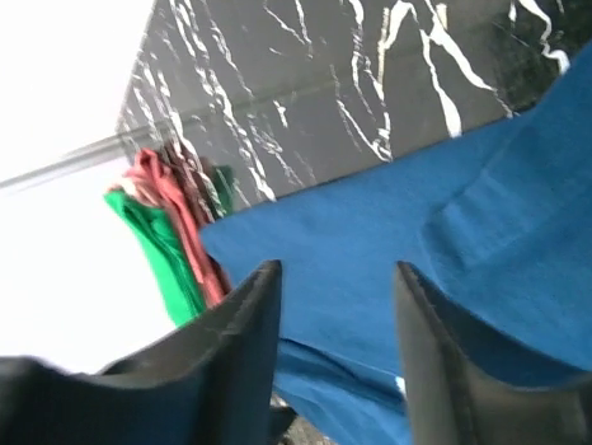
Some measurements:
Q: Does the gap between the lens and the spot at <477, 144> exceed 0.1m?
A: Yes.
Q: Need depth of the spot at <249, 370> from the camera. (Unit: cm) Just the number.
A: 8.7
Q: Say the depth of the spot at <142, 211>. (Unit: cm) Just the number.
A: 58.2
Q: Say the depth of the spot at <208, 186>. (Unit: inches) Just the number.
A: 18.9
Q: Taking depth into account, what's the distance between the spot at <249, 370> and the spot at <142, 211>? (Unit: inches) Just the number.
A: 20.6
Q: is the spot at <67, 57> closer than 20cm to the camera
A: No.
